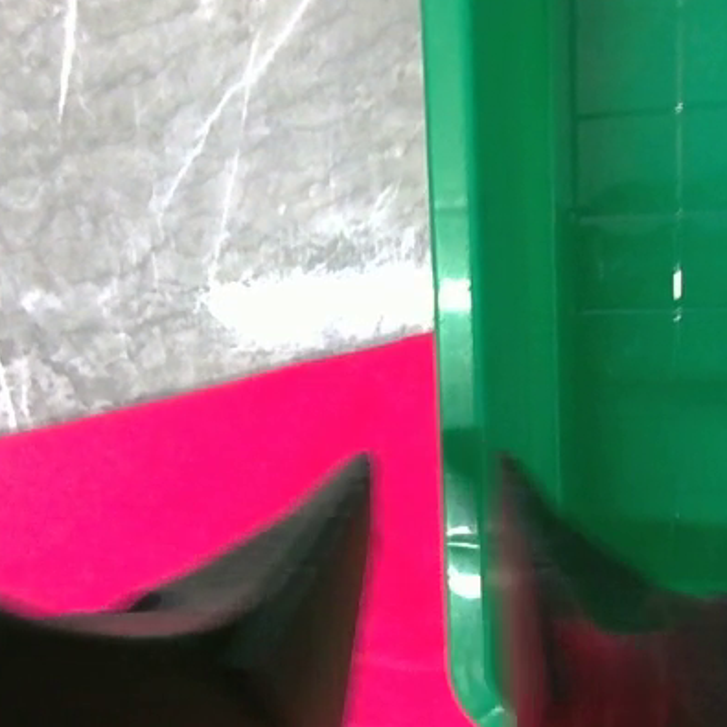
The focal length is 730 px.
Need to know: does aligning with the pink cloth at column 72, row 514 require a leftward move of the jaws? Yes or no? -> yes
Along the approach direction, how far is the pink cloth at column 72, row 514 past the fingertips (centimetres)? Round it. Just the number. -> 6
